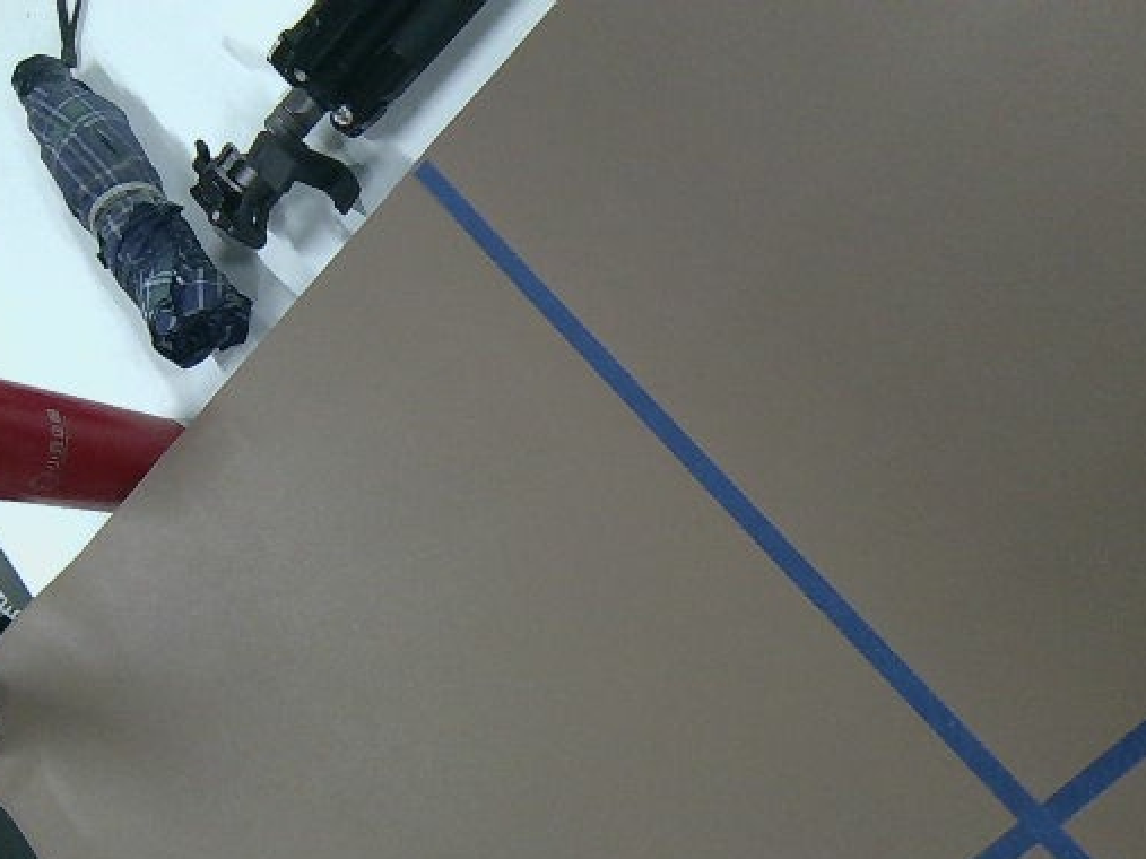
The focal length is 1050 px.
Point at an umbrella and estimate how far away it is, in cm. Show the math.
Location: (193, 310)
Endpoints: (90, 229), (159, 183)
Apparent span = sqrt((159 - 90)**2 + (229 - 183)**2) = 83 px
Real span ~ 5.0 cm
Distance = focal length * real span / apparent span = 1050 * 5.0 / 83 = 63.3 cm
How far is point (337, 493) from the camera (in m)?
0.510
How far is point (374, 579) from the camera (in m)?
0.501
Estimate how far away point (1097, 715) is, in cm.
39.4
